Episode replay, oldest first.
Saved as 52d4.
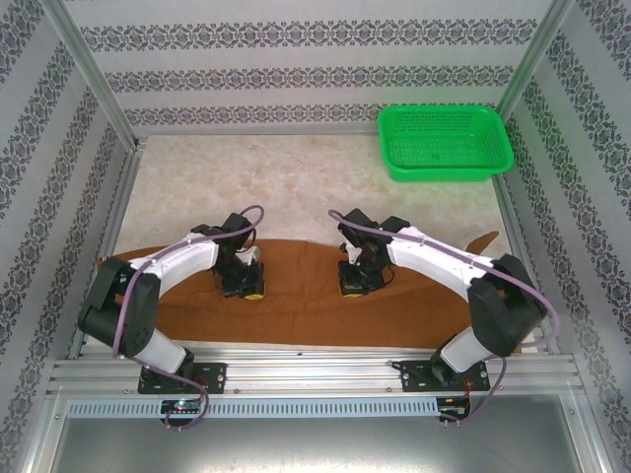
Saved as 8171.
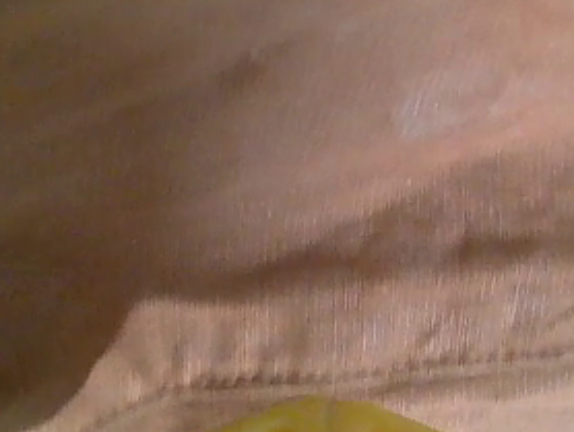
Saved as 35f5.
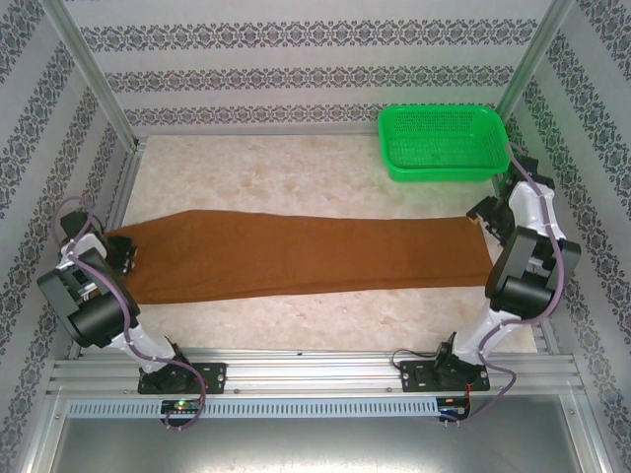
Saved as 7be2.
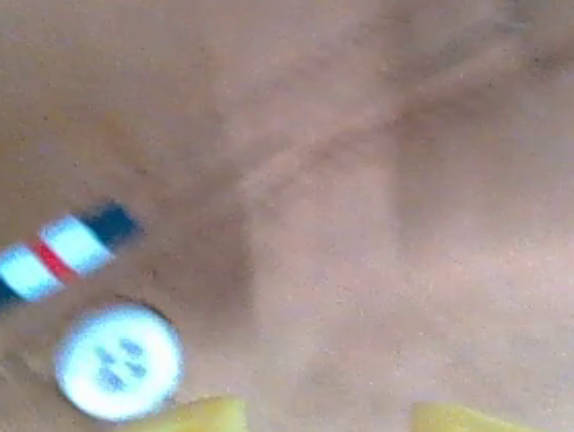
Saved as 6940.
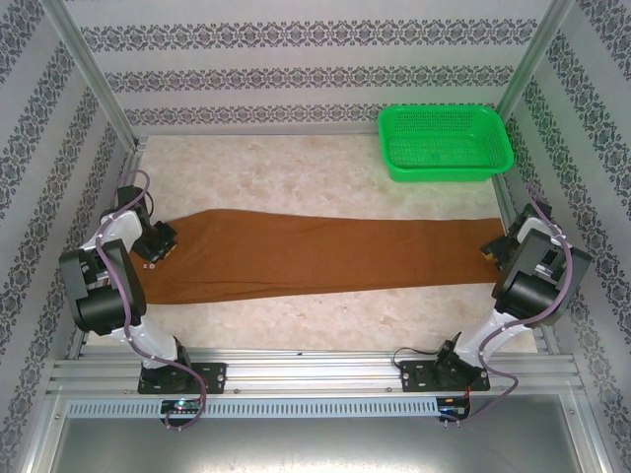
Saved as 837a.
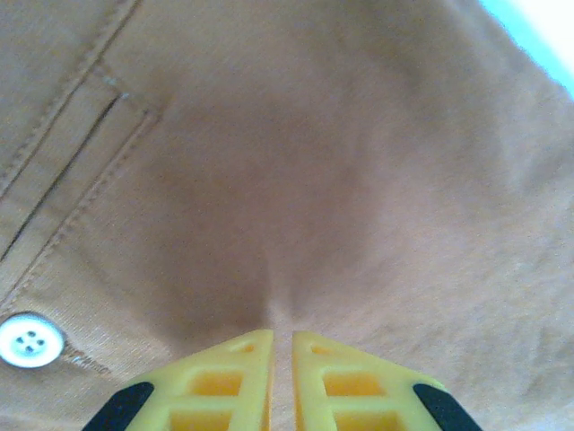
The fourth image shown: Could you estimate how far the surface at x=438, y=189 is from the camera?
13.3 cm.
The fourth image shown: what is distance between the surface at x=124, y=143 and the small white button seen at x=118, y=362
3.1 cm.
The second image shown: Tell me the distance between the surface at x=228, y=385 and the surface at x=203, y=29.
5.6 cm.
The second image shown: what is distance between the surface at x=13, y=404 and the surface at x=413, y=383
6.2 cm.
